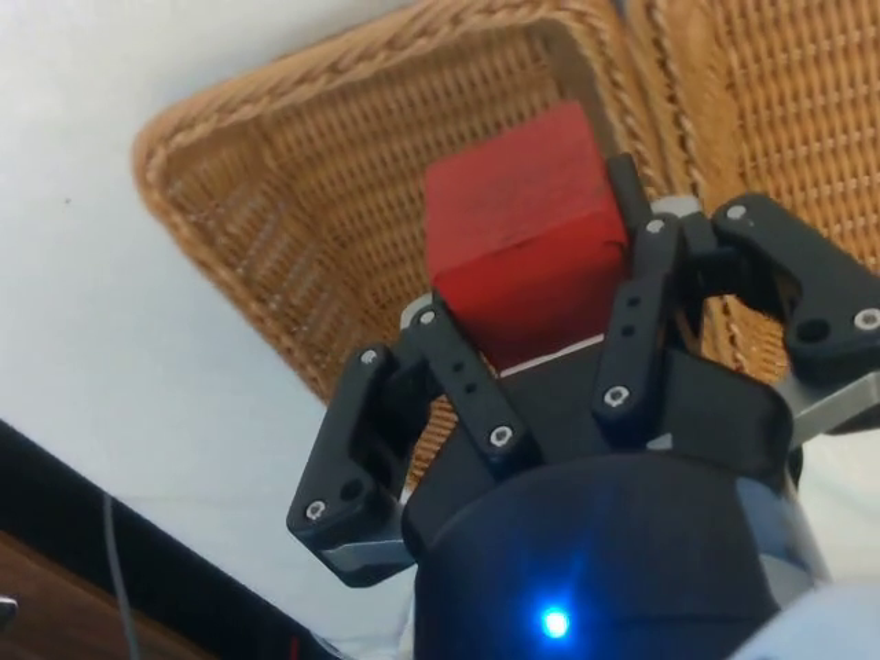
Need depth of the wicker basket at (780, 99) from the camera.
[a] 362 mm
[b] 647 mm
a
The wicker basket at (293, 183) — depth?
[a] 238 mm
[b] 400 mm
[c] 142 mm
b
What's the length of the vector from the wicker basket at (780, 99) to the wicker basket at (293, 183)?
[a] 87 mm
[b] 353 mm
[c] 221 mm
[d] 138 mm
c
